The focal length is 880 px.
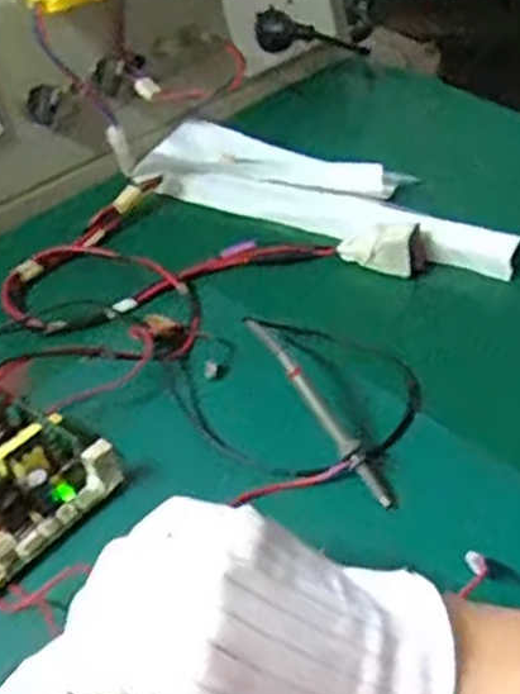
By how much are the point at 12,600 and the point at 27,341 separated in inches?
8.00

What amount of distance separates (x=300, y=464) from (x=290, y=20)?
471 millimetres

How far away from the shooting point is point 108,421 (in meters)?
0.521

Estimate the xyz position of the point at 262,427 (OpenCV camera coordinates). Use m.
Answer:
(0.002, 0.046, 0.521)

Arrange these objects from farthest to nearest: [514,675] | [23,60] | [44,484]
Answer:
[23,60] → [44,484] → [514,675]

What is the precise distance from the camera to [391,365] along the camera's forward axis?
1.748 feet

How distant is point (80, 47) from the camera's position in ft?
2.298

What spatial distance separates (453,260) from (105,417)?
0.859 feet

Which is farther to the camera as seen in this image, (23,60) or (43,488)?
(23,60)

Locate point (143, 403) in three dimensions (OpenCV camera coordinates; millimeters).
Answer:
(-68, 32, 527)

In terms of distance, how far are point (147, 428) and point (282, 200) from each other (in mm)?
248

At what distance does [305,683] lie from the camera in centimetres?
29.3

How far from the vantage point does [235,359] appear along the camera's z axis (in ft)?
1.839

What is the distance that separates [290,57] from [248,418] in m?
0.421

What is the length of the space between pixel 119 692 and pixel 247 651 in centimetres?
4.2

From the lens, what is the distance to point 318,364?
0.553 metres

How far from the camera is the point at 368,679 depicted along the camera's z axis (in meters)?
0.301

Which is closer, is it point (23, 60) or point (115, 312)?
point (115, 312)

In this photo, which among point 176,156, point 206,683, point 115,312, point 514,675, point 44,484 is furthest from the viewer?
point 176,156

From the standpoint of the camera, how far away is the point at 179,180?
0.725m

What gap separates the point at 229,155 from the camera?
29.28 inches

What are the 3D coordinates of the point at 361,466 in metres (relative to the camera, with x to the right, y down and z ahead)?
(0.053, 0.063, 0.468)

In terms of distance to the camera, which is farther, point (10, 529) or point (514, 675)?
point (10, 529)
